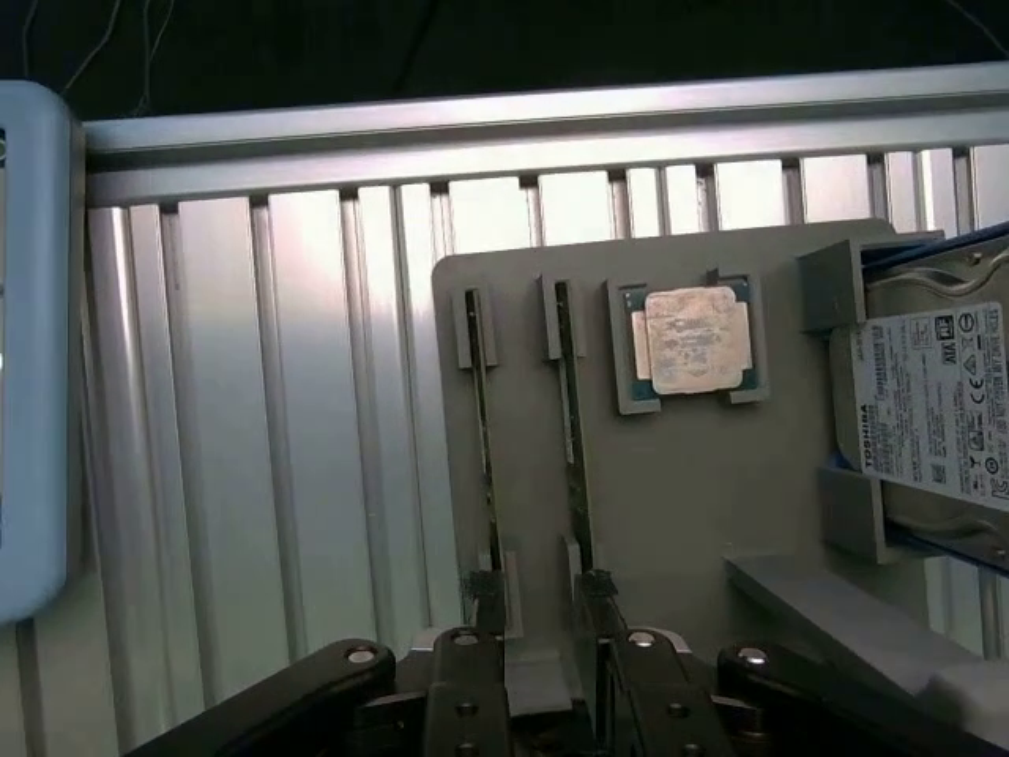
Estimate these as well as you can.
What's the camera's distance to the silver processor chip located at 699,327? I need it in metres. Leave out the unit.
0.26
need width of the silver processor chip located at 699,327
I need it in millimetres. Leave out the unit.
42
